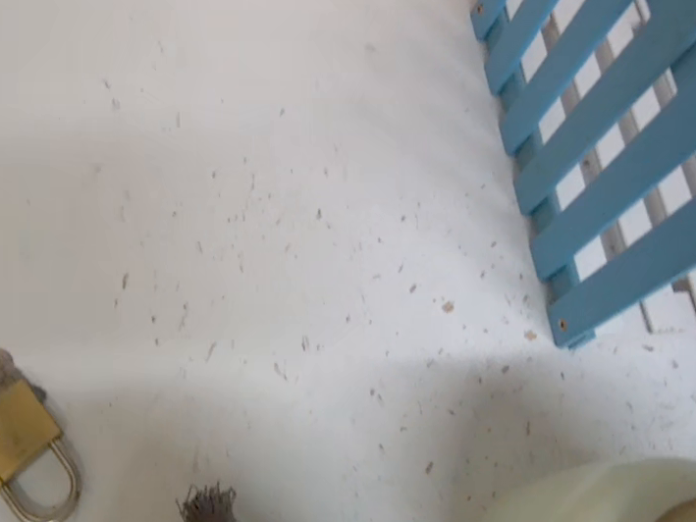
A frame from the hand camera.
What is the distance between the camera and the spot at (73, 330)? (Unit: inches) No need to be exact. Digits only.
12
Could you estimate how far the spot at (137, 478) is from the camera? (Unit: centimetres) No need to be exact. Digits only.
29
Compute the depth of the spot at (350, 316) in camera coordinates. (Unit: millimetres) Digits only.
341
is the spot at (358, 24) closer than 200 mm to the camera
no
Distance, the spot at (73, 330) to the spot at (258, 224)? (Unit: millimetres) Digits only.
106
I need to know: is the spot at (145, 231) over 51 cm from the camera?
no
